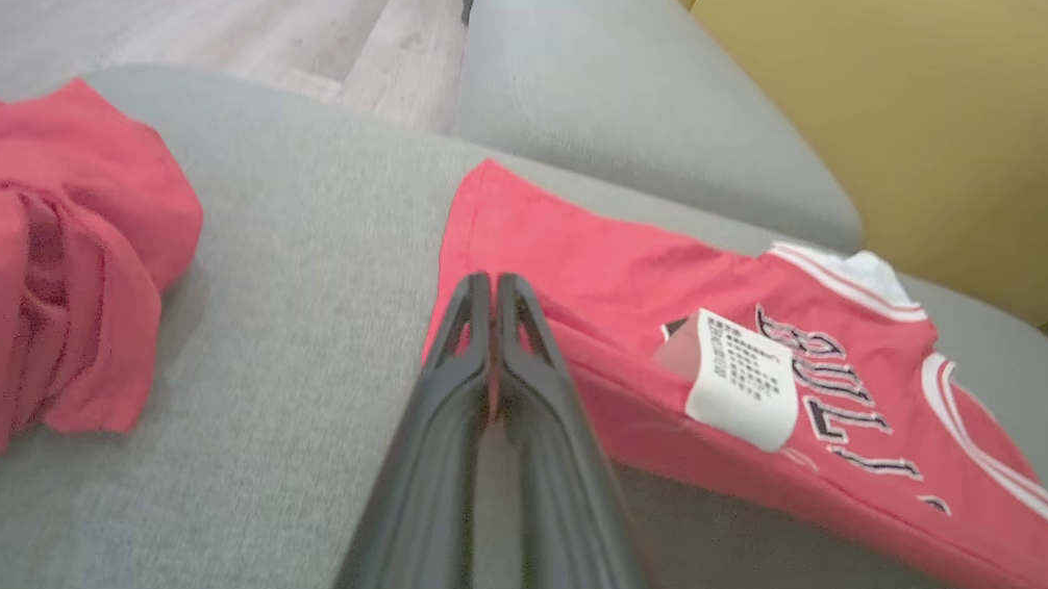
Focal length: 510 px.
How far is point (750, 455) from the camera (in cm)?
18.6
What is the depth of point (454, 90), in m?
1.352
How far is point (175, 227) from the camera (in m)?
0.214
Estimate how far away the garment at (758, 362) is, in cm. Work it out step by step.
Real span ~ 40.2 cm
Edges: (442, 243), (1030, 465)
Span in pixels = sqrt((1030 - 442)**2 + (465 - 243)**2) = 629 px
Distance = focal length * real span / span in pixels = 510 * 40.2 / 629 = 32.6 cm
